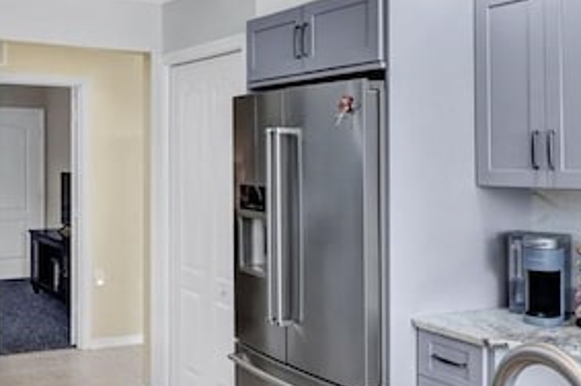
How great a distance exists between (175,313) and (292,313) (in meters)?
1.58

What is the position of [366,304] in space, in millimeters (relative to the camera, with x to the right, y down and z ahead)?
(272, 416, 2835)

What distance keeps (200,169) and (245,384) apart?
4.27ft

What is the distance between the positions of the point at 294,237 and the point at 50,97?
609cm

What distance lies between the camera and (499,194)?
10.6 feet

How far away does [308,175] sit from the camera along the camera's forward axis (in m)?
3.03

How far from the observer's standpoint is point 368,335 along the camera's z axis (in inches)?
112

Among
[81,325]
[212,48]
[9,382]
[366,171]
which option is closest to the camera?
[366,171]

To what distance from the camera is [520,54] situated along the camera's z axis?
2945 millimetres

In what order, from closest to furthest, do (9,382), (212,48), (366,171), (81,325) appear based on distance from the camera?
(366,171)
(212,48)
(9,382)
(81,325)

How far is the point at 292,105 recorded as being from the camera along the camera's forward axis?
3089mm

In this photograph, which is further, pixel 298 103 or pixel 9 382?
pixel 9 382

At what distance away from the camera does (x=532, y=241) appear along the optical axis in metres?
3.02

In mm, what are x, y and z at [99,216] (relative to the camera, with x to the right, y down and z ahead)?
(-1557, 193, 5794)

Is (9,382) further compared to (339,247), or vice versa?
(9,382)

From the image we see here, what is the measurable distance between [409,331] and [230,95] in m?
1.68

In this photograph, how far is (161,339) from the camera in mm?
4598

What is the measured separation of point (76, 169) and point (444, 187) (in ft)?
11.6

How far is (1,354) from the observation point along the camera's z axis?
5484 millimetres

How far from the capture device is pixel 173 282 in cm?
453

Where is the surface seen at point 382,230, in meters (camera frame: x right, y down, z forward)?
(0.33, 0.14, 2.83)

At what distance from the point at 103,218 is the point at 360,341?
3.47 meters

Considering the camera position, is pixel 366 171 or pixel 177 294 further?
pixel 177 294
